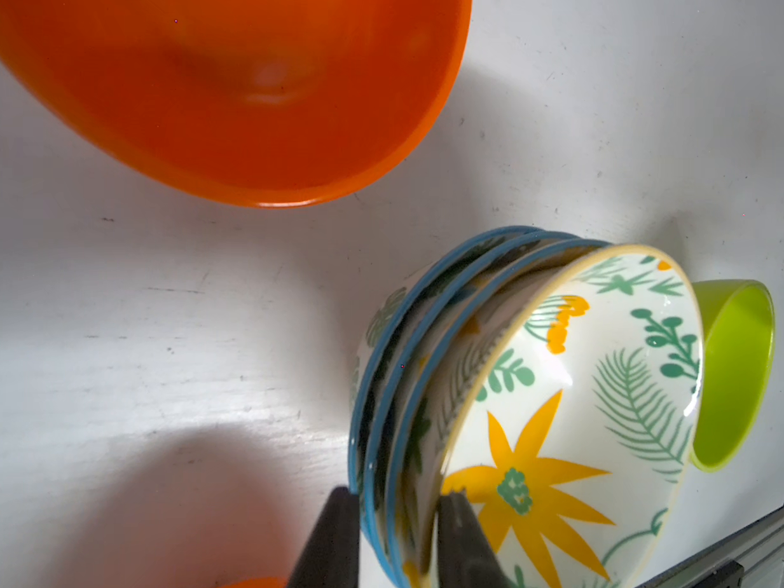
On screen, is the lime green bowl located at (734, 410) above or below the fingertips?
Above
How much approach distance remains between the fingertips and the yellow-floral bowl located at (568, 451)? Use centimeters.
Around 6.0 cm
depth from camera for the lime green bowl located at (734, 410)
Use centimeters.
Around 28.8 cm
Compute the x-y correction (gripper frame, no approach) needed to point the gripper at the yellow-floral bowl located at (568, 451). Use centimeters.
Right: 6.7 cm; down: 5.1 cm
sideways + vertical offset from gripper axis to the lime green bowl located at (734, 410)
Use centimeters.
Right: 22.3 cm; down: 12.3 cm
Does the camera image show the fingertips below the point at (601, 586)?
No
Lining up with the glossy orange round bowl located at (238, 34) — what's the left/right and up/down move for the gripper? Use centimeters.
Left: 5.0 cm; up: 8.8 cm
